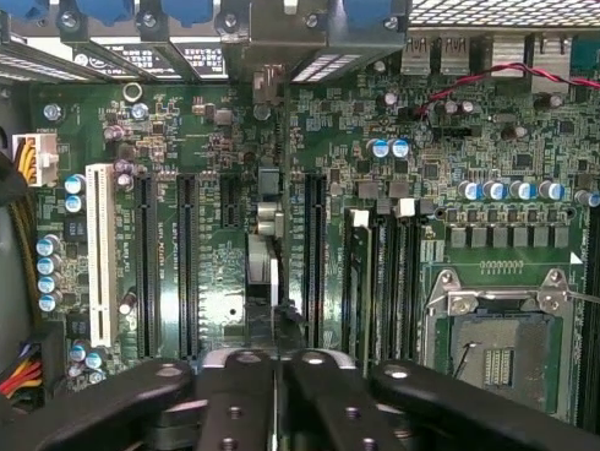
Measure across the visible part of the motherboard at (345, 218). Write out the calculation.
Physical span: about 27.6 cm
Opposite edges: (37, 199), (591, 234)
Span in the image = sqrt((591 - 37)^2 + (234 - 199)^2) = 555 px
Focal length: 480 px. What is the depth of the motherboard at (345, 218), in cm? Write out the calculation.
Depth = focal length * physical span / span in the image = 480 * 27.6 / 555 = 23.9 cm
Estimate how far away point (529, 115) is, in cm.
23.5
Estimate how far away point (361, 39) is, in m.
0.123
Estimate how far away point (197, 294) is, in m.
0.237
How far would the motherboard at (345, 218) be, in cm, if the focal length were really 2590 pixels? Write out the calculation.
Depth = focal length * physical span / span in the image = 2590 * 27.6 / 555 = 128.8 cm
